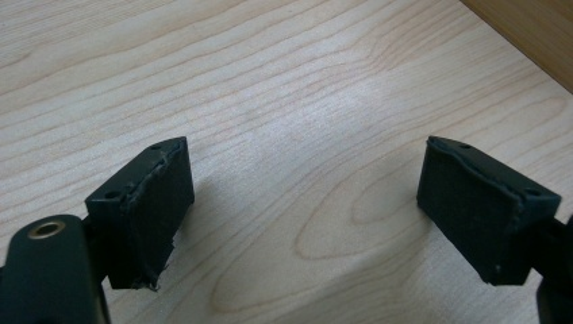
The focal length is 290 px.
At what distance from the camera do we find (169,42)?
12.9cm

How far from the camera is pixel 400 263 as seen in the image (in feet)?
0.304

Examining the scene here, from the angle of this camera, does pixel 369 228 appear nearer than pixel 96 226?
No

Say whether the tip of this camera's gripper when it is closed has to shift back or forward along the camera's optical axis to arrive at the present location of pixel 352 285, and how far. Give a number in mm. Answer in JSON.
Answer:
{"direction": "back", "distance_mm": 18}

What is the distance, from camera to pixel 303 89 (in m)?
0.119

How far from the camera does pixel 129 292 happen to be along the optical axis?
0.288ft

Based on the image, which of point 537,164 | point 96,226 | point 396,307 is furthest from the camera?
point 537,164

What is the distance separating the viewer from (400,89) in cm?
12.0

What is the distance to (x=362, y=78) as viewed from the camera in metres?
0.122

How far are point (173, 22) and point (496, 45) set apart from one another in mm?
147

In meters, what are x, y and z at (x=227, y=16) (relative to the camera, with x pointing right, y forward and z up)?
(-0.028, 0.136, 0.068)

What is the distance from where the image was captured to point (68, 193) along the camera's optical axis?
10.0 cm

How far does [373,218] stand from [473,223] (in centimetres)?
3.2

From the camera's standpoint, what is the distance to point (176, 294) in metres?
0.088

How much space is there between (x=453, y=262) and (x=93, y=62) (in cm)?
15.8

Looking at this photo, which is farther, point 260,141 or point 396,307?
point 260,141

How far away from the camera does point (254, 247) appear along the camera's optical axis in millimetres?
94

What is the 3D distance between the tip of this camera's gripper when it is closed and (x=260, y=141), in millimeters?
15

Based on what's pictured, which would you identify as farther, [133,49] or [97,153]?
[133,49]

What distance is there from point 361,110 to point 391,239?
0.050 m

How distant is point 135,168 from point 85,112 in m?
0.062

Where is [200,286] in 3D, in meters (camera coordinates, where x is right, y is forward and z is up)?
(-0.026, 0.089, -0.038)

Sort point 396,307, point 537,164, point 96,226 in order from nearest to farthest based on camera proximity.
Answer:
point 96,226 → point 396,307 → point 537,164

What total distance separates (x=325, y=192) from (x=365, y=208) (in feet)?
0.048

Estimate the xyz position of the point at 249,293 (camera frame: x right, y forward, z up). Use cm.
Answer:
(-1.1, 8.9, -4.0)

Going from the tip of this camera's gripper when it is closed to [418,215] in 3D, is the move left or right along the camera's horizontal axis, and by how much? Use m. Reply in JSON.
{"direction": "right", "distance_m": 0.040}

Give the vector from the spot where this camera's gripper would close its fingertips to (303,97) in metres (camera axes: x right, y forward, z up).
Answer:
(0.002, 0.010, 0.021)
